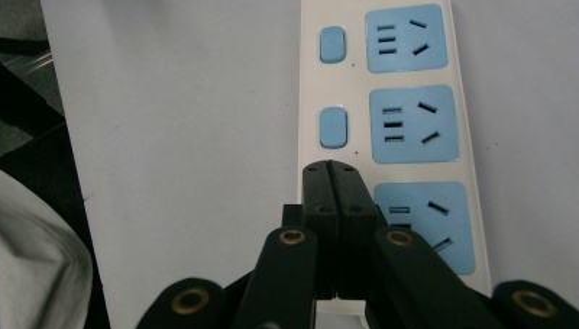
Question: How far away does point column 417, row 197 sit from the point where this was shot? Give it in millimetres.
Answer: 122 mm

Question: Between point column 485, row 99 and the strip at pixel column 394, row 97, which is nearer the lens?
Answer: the strip at pixel column 394, row 97

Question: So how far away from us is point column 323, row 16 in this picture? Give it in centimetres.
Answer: 15.4 cm

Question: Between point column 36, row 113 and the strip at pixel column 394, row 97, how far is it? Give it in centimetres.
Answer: 54.4 cm

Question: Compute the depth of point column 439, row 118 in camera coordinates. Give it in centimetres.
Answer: 12.8 cm

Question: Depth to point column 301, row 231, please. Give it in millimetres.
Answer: 70 mm

